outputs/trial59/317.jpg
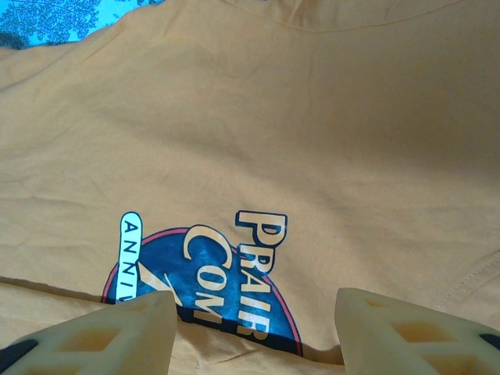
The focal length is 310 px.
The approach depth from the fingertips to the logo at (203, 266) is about 10.3 cm.
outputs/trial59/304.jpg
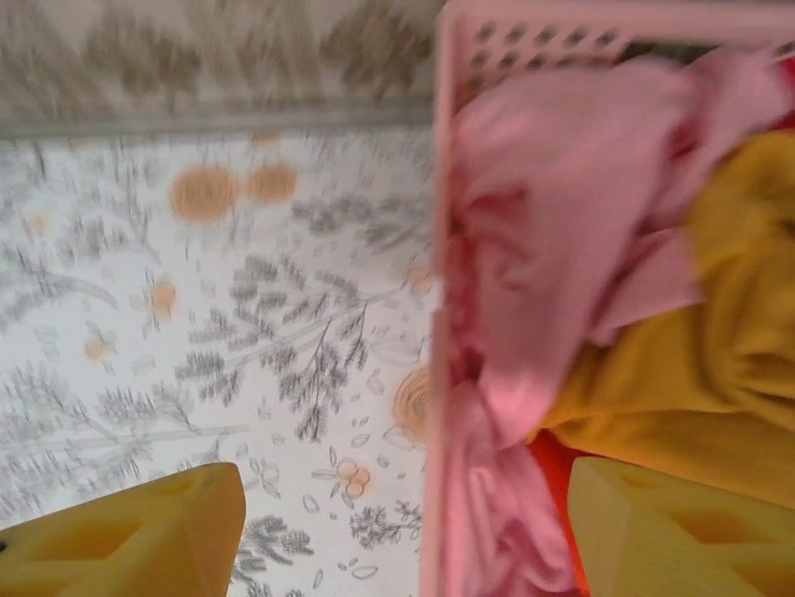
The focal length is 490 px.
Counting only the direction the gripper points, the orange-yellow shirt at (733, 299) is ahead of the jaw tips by 5.7 cm.
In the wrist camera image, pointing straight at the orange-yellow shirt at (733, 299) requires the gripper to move up.
